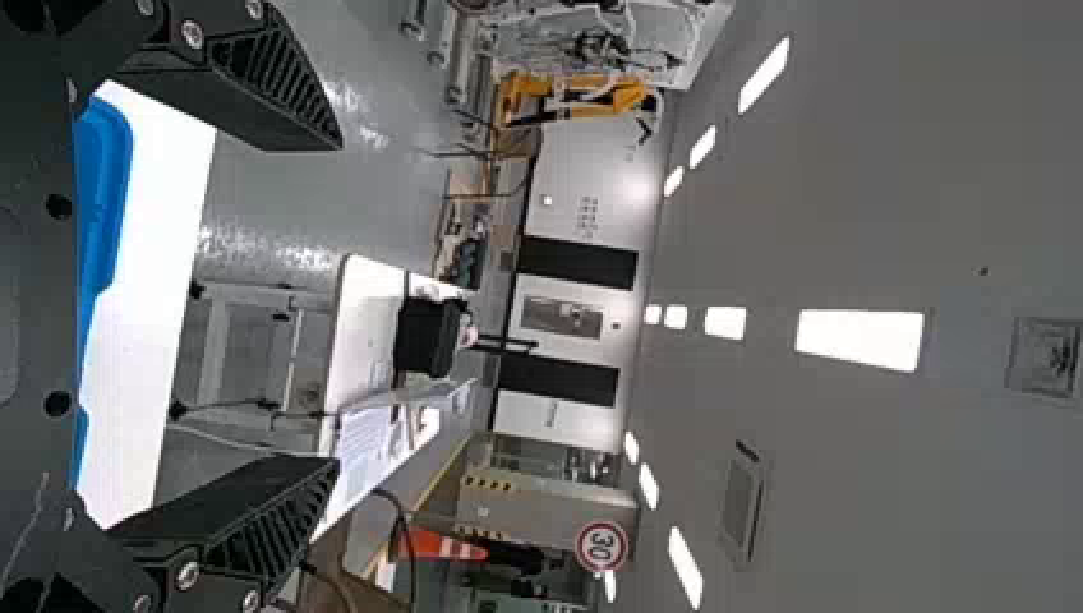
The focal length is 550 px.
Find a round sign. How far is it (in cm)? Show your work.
Pixel: (604, 537)
Edge pixels: (578, 546), (627, 546)
Size in pixels = 627 − 578 = 49 px
True size ≈ 44.4 cm
Depth = focal length × true size ÷ size in pixels = 550 × 44.4 ÷ 49 = 498.4 cm
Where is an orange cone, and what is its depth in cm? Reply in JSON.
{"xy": [435, 547], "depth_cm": 472.4}
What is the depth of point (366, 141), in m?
2.982
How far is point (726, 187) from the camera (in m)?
5.707
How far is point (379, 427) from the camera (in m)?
1.444
